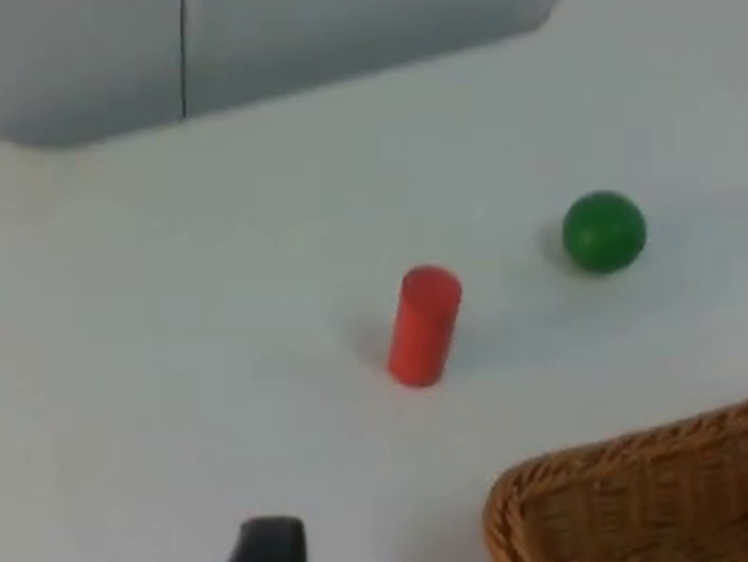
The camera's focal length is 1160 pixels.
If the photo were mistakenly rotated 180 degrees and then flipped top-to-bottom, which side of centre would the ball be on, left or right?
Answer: left
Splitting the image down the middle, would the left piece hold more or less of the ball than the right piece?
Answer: less
